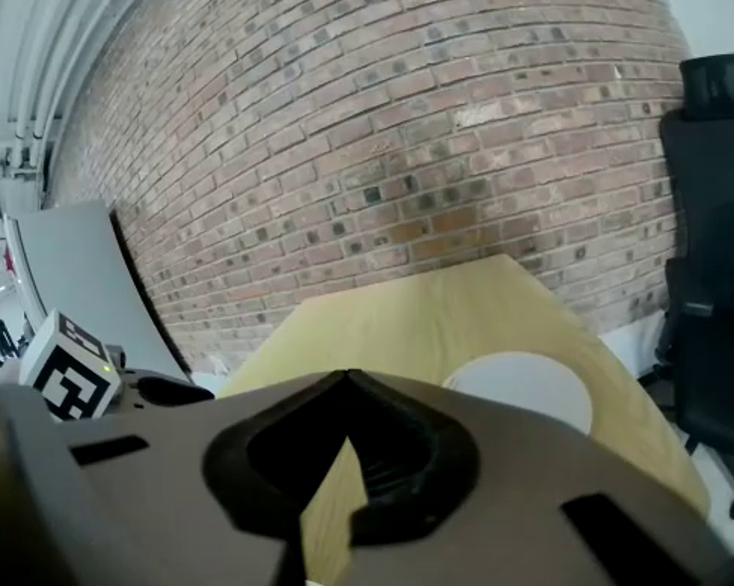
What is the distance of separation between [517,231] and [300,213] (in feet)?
1.98

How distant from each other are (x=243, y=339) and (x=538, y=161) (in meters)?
1.21

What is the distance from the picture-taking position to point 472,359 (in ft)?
0.96

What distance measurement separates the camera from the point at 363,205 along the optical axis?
22.60 inches

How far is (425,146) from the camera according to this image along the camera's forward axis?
0.48 meters

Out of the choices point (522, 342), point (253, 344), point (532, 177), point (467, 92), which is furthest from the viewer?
point (253, 344)

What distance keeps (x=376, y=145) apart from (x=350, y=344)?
1.554ft

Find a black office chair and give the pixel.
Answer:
(724, 285)

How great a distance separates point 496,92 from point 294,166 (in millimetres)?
568

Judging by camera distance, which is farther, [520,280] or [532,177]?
[532,177]

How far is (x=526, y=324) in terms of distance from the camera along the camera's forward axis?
306mm

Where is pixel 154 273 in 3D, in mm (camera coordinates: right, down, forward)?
(-1093, -62, 889)

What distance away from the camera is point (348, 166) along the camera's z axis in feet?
1.74

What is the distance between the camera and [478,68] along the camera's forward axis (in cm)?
36.1

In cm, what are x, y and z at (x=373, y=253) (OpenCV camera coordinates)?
(1.8, -11.0, 63.2)

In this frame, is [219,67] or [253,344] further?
[253,344]

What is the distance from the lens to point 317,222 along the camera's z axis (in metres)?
0.62

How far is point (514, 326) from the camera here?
0.31 m
